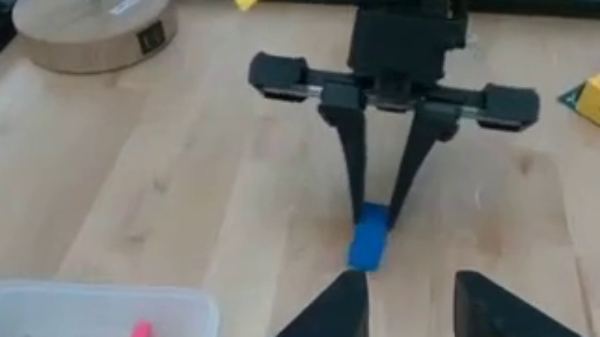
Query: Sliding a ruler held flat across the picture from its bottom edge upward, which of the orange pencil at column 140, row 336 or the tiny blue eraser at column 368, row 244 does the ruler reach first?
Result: the orange pencil
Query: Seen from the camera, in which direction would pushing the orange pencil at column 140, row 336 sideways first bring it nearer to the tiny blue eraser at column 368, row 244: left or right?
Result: right
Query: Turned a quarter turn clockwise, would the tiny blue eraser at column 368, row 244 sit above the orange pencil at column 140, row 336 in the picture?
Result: no
